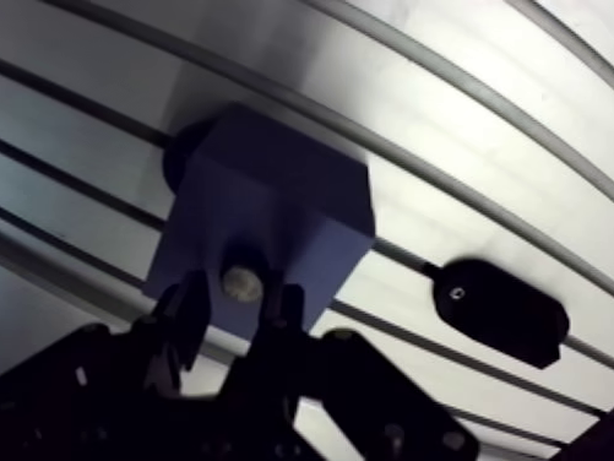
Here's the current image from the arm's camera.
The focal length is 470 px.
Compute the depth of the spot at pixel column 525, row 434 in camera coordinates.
Close to 34.8 cm.
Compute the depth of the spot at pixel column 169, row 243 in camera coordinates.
Close to 18.4 cm.
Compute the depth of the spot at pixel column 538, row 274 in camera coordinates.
Close to 25.9 cm.
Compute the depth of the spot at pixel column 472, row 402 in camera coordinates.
Close to 32.2 cm.
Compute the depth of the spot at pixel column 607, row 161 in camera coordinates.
Close to 21.8 cm.
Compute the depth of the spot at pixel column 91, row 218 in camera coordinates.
Close to 26.4 cm.
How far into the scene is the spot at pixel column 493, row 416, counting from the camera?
The spot at pixel column 493, row 416 sits about 33.0 cm away.
